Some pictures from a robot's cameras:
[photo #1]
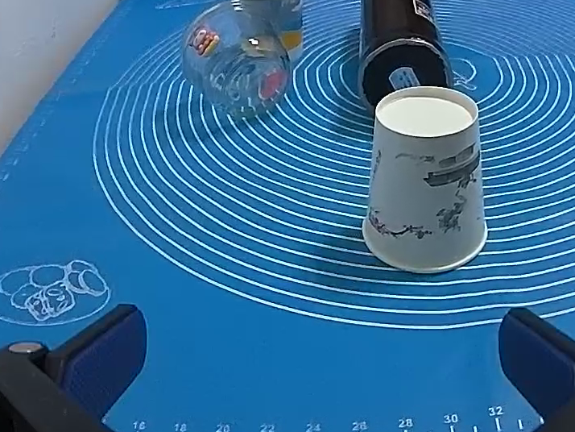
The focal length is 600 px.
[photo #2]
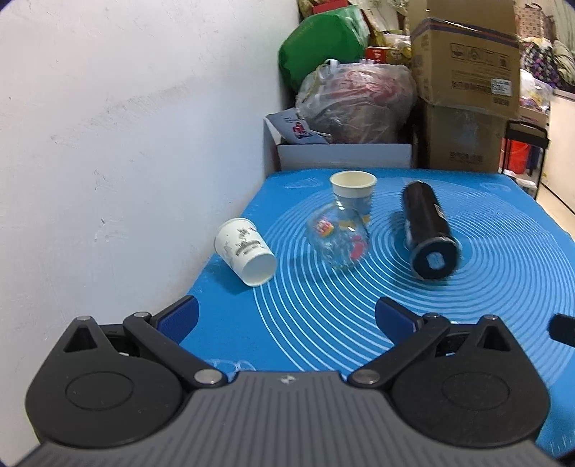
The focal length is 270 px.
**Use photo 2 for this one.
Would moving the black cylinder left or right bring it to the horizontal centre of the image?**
Left.

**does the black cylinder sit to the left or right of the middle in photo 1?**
Right.

